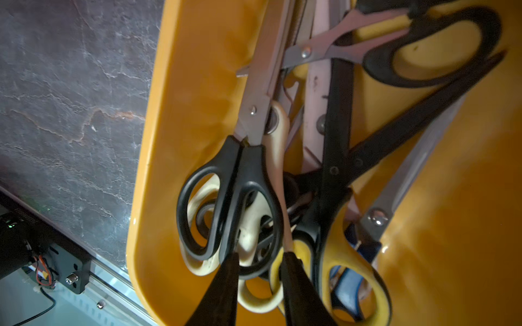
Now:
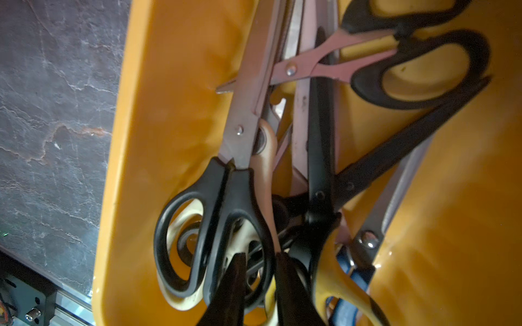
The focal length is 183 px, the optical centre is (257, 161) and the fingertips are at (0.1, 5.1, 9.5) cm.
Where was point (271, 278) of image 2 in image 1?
[278, 250]
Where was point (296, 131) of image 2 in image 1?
[307, 111]
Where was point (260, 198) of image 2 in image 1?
[272, 175]
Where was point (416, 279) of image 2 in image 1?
[423, 256]
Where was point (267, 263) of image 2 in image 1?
[276, 237]
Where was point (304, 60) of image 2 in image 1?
[318, 42]
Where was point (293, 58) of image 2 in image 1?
[307, 41]
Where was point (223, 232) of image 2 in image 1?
[236, 201]
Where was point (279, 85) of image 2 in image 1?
[293, 69]
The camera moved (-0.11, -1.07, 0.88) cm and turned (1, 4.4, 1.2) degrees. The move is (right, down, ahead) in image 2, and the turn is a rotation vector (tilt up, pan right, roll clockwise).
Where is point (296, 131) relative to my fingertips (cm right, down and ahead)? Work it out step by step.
In image 1: (307, 111)
Lens distortion: small, but non-square pixels can throw off triangulation
Estimated depth ~ 10.2 cm
Right of the camera = (x - centre x) * depth / focal length = (296 - 257) * 10.2 / 183 = 2.2 cm
Down from the camera = (y - centre y) * depth / focal length = (131 - 161) * 10.2 / 183 = -1.7 cm
Offset = (right, down, depth) - fingertips = (2.2, -1.7, 10.2) - (0.1, 5.1, 9.5) = (2.1, -6.8, 0.7) cm
Between the fingers? no
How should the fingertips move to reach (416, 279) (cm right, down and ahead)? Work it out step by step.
In image 1: (423, 256)
Lens distortion: small
With the camera's turn undone = (423, 256) rotated by (-1, -4.4, -1.2) degrees = (402, 251)
Parallax in y = 251 - 279 = -28 px
Pixels from centre = 251 - 161 = 90 px
Depth = (focal length * move down - pixels from centre * move ahead) / parallax = (183 * (-1.07) - 90 * 0.88) / (-28) = (-195.81 - 79.2) / (-28) = -275.01 / (-28) = 9.8 cm
Right of the camera ~ 8.5 cm
Down from the camera ~ 5.9 cm
Offset = (right, down, depth) - fingertips = (8.5, 5.9, 9.8) - (0.1, 5.1, 9.5) = (8.4, 0.8, 0.3) cm
Between the fingers? no
